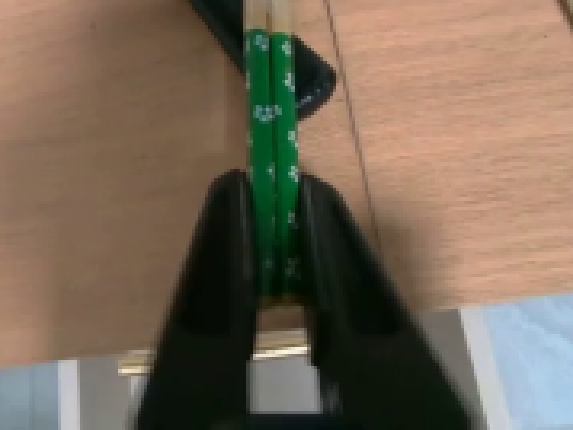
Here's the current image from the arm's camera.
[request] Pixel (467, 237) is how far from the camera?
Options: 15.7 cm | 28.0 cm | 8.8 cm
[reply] 15.7 cm
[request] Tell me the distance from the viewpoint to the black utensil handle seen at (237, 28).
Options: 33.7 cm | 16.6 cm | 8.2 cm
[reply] 16.6 cm
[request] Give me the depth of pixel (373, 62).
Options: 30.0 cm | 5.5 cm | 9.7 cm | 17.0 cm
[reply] 17.0 cm
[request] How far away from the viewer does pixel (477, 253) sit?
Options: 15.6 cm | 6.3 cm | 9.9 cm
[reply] 15.6 cm
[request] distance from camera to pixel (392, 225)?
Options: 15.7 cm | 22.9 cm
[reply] 15.7 cm
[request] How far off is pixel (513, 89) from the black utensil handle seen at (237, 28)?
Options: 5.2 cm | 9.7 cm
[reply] 9.7 cm
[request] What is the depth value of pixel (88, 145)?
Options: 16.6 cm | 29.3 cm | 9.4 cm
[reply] 16.6 cm
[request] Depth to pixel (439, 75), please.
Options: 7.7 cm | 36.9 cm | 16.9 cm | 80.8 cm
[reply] 16.9 cm
